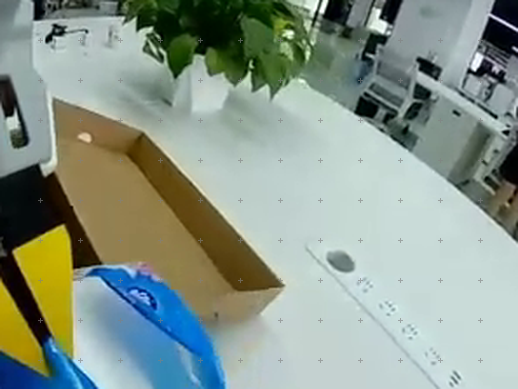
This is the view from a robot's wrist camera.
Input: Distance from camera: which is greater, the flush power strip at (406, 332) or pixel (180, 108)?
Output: pixel (180, 108)
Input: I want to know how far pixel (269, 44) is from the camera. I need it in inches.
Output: 23.7
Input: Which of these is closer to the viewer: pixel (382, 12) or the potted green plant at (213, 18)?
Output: potted green plant at (213, 18)
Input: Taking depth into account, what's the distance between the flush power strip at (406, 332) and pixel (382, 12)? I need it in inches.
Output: 234.8
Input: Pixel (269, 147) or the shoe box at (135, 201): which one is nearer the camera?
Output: shoe box at (135, 201)
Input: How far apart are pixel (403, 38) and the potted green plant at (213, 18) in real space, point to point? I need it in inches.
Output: 208.6
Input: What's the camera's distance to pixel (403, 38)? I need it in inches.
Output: 192.8
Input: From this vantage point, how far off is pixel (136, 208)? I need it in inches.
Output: 14.5
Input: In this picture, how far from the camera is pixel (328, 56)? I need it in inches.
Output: 210.1
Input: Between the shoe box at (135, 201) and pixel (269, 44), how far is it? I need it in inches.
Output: 15.0
